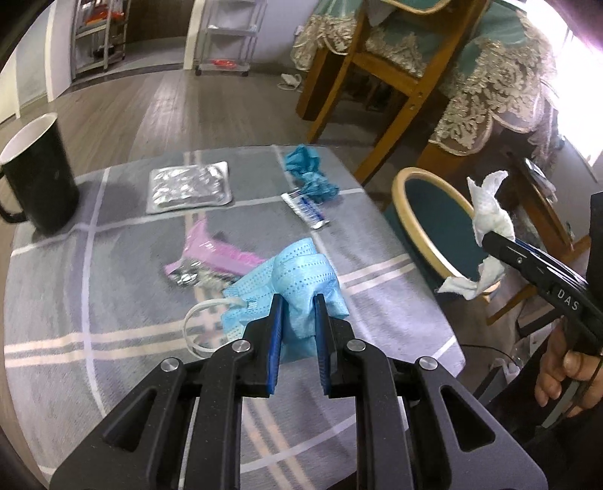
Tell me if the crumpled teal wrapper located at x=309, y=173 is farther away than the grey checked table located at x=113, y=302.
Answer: yes
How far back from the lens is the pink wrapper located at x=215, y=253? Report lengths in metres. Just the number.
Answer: 0.18
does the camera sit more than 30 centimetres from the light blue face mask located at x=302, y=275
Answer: no
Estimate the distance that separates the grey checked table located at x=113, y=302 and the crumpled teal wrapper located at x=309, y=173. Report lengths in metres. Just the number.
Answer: 0.24
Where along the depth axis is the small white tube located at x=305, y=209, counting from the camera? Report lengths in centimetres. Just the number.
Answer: 26
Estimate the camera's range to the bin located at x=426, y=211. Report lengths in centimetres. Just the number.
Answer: 45
